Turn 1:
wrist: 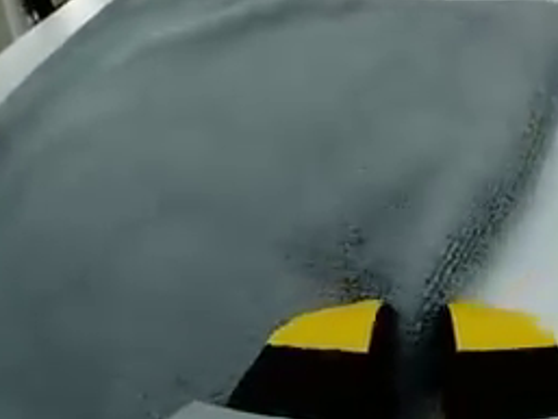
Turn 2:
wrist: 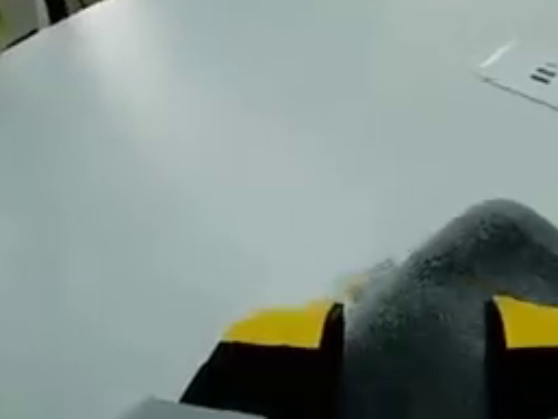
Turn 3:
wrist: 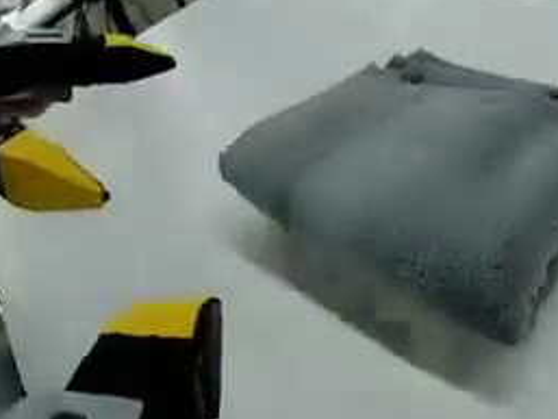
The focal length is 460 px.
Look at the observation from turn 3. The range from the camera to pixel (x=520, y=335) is 16.2 centimetres.
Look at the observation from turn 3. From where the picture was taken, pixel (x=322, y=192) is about 22.8 centimetres away.
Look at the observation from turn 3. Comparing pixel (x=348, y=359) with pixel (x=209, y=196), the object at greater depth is pixel (x=209, y=196).
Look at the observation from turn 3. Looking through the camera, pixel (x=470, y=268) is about 16.8 centimetres away.
